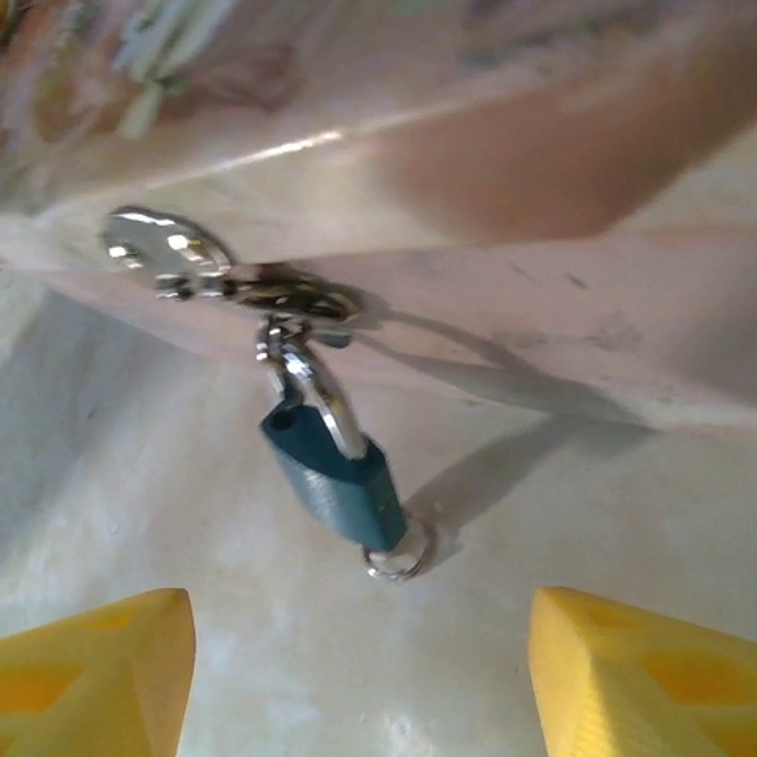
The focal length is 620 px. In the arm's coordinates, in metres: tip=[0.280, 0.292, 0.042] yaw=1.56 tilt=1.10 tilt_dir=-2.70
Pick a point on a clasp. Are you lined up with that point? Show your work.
Clasp: at (295, 297)
Going straight down, the gripper lands at: (470, 635)
Offset right in the picture: about 0.012 m, ignoring height (the point only appears left of the landing spot because of the viewpoint)
Offset up in the picture: about 0.038 m
Picture right, in the arm's axes = (cos(yaw), sin(yaw)) = (cos(1.56), sin(1.56)) = (0.011, 1.000)
Picture up, in the arm's axes = (-sin(yaw), cos(yaw)) = (-1.000, 0.011)
Move = offset right * picture right + offset up * picture up = 0.012 * (0.011, 1.000) + 0.038 * (-1.000, 0.011) = (-0.038, 0.012) m
Goal = tip + move = (0.280, 0.292) + (-0.038, 0.012) = (0.242, 0.304) m
Distance to move = sqrt((-0.038)^2 + 0.012^2) = 0.040 m
Lined up (within 0.02 m)? 0.040 >= 0.02, so no
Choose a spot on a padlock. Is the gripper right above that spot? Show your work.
Padlock: at (335, 481)
Going straight down, the gripper lands at: (470, 635)
Offset right in the picture: about -0.001 m
Offset up in the picture: about 0.021 m
Picture right, in the arm's axes = (cos(yaw), sin(yaw)) = (cos(1.56), sin(1.56)) = (0.011, 1.000)
Picture up, in the arm's axes = (-sin(yaw), cos(yaw)) = (-1.000, 0.011)
Move = offset right * picture right + offset up * picture up = -0.001 * (0.011, 1.000) + 0.021 * (-1.000, 0.011) = (-0.021, -0.001) m
Goal = tip + move = (0.280, 0.292) + (-0.021, -0.001) = (0.259, 0.291) m
Distance to move = sqrt((-0.021)^2 + (-0.001)^2) = 0.021 m
Lined up (within 0.02 m)? 0.021 >= 0.02, so no
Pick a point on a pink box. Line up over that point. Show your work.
Pink box: at (484, 126)
Going straight down, the gripper lands at: (470, 635)
Offset right in the picture: about 0.052 m
Offset up in the picture: about 0.021 m
Picture right, in the arm's axes = (cos(yaw), sin(yaw)) = (cos(1.56), sin(1.56)) = (0.011, 1.000)
Picture up, in the arm's axes = (-sin(yaw), cos(yaw)) = (-1.000, 0.011)
Move = offset right * picture right + offset up * picture up = 0.052 * (0.011, 1.000) + 0.021 * (-1.000, 0.011) = (-0.020, 0.052) m
Goal = tip + move = (0.280, 0.292) + (-0.020, 0.052) = (0.260, 0.344) m
Distance to move = sqrt((-0.020)^2 + 0.052^2) = 0.056 m
Lined up to begin with (within 0.02 m)? 0.056 >= 0.02, so no
